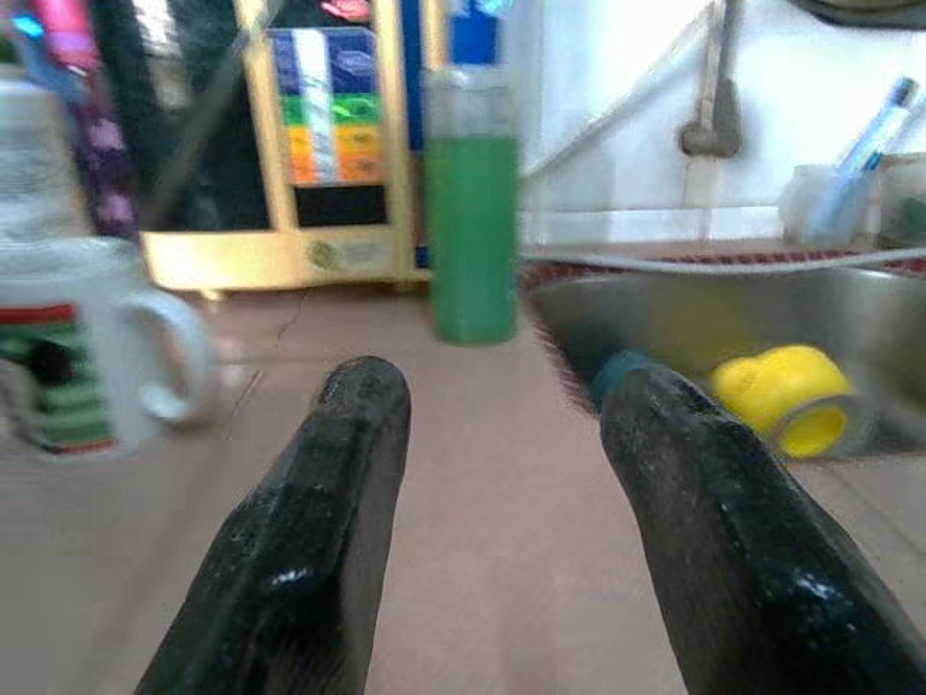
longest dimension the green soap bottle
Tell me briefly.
Measured end to end, the green soap bottle is approximately 16.2 cm.
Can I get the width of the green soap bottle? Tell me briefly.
Measured across, the green soap bottle comes to 5.4 cm.
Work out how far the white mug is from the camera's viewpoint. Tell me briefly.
The white mug has a depth from the camera of 25.6 cm.
